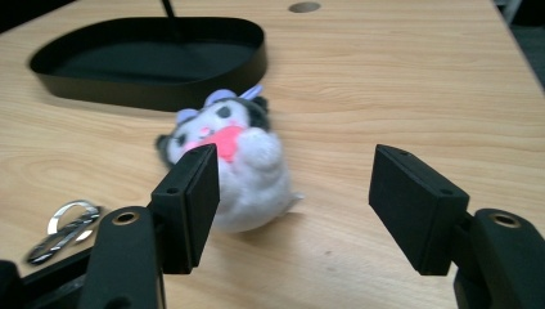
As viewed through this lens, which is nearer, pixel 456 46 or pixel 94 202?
pixel 94 202

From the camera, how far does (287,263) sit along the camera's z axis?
5.98 inches

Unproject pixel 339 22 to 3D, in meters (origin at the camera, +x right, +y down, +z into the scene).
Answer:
(0.092, -0.178, 0.372)

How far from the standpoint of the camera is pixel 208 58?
33.6cm

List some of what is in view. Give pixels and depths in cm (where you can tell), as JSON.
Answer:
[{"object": "tray", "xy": [151, 61], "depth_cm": 34.9}, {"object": "plush toy", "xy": [238, 155], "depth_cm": 13.4}, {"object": "key ring", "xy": [63, 228]}]

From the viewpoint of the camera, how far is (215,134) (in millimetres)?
150

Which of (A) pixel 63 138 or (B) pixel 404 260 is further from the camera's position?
(A) pixel 63 138

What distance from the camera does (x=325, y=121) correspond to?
0.763ft

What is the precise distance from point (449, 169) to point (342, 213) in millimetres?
80

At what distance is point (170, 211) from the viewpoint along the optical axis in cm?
7.0

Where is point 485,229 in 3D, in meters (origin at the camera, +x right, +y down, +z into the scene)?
(0.048, 0.017, 0.062)

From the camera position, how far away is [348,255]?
0.496 ft

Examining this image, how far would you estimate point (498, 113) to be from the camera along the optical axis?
8.50 inches

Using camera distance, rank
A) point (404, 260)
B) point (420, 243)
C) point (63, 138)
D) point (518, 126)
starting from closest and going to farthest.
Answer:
point (420, 243)
point (404, 260)
point (518, 126)
point (63, 138)

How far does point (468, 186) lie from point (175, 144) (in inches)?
7.28

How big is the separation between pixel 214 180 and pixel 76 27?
54.3 cm

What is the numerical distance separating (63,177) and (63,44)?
254 millimetres

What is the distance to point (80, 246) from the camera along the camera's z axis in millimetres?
173
